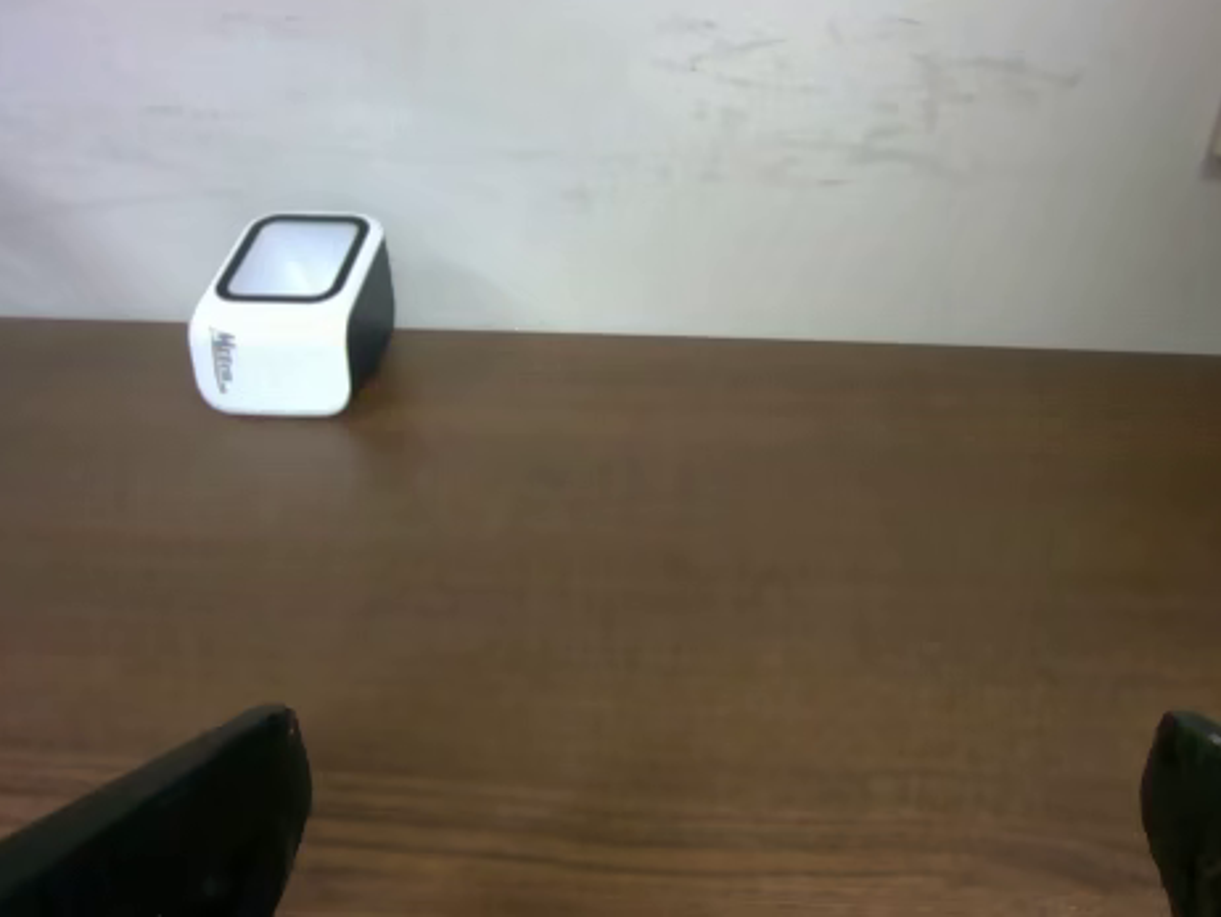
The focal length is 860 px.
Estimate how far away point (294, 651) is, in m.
0.342
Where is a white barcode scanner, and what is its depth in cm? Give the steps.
Pixel: (292, 323)
Opposite edges: (194, 315), (392, 315)
Span in the image = 392 - 194 = 198 px
Actual span ≈ 11.5 cm
Distance = focal length * actual span / span in the image = 860 * 11.5 / 198 = 49.9 cm
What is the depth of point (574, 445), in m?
0.492
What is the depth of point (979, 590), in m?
0.390
